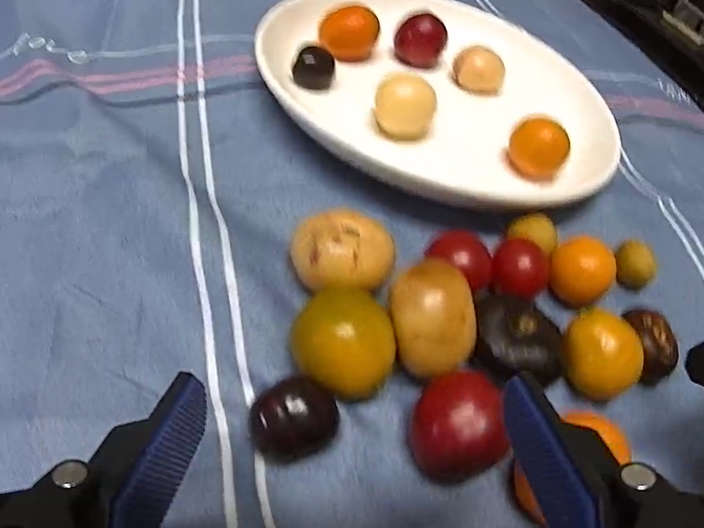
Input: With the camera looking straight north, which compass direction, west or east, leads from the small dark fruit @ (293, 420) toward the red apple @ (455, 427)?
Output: east
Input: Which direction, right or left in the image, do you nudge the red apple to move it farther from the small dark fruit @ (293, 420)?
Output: right
